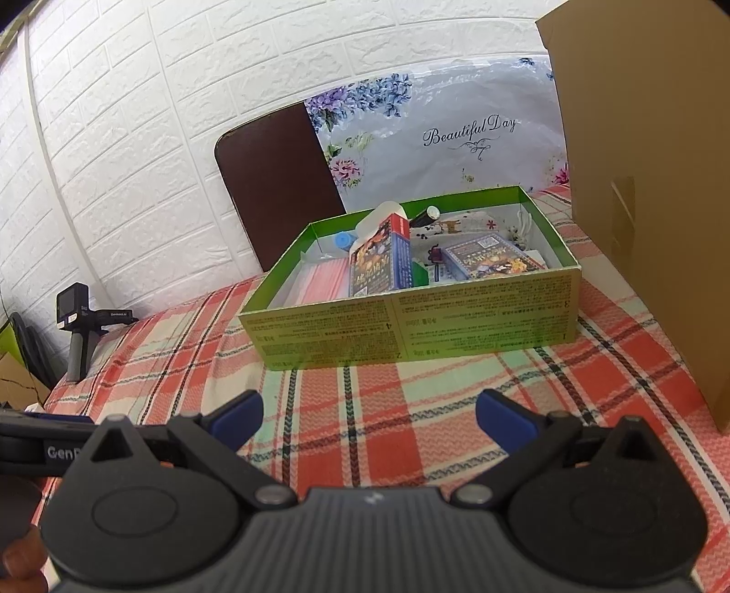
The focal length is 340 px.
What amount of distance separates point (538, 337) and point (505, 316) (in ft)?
0.115

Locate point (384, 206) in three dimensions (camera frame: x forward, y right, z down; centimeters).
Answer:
(29.9, 1.0, -9.9)

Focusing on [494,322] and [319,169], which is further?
[319,169]

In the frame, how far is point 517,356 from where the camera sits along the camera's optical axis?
0.240 meters

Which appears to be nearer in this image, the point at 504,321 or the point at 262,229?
the point at 504,321

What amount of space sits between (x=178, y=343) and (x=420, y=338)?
0.355m

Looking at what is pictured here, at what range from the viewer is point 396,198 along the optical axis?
52.2 cm

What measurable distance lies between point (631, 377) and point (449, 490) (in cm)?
14.6

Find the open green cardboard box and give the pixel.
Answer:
(411, 324)

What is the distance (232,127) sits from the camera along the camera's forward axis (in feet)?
1.478

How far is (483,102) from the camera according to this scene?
17.73 inches

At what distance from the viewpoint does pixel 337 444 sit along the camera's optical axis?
0.217m

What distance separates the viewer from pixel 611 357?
0.665 feet

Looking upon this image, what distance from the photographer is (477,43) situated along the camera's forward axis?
0.414 metres

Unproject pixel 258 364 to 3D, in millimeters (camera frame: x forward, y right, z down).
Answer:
(322, -114, 48)

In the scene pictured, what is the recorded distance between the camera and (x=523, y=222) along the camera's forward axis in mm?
345

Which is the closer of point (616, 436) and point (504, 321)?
point (616, 436)

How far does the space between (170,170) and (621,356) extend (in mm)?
654
